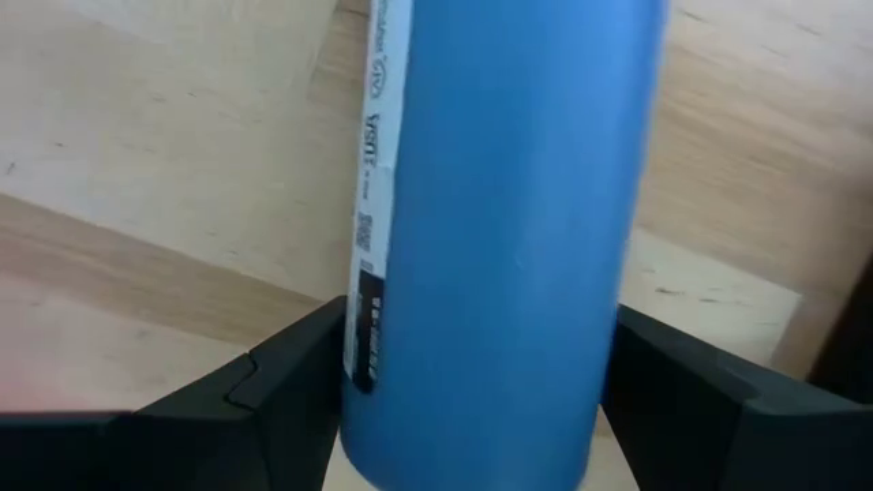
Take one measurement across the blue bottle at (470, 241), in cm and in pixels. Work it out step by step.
Physical span ≈ 4.8 cm
Edges: (352, 232), (624, 253)
Span in pixels = sqrt((624 - 352)^2 + (253 - 232)^2) = 273 px
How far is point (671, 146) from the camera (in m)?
0.114
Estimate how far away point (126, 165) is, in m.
0.108
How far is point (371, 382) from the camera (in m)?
0.078
